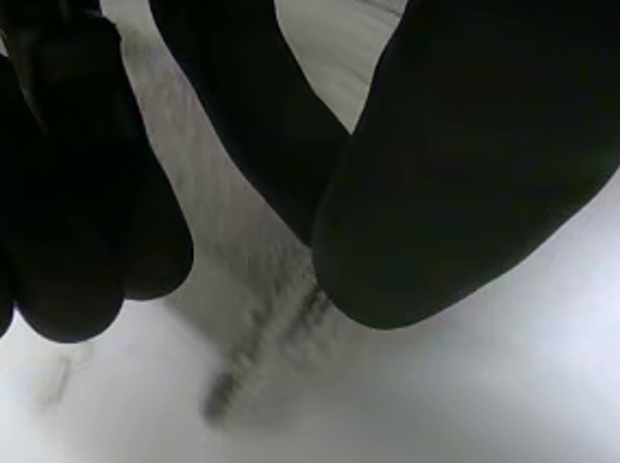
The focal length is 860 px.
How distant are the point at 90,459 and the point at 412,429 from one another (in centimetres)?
9.5

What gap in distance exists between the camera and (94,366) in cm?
25.1

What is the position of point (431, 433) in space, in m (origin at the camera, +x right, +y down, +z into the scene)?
(0.028, 0.048, 0.203)

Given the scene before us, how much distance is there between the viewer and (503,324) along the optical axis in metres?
0.21

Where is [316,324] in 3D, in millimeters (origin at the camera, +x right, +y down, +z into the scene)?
(1, 24, 224)

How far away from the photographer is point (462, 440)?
199mm

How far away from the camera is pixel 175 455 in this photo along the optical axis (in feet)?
0.75

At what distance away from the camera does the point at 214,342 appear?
9.23 inches

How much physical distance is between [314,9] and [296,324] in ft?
0.33

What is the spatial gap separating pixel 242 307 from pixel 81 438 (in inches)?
2.51

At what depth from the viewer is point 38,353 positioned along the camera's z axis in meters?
0.26

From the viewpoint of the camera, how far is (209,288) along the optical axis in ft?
0.79

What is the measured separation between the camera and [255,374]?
8.86 inches

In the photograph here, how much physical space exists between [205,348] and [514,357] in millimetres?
82

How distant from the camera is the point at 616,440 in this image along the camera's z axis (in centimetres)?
18.7

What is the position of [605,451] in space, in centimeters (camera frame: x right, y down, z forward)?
(6.2, 4.7, 18.7)
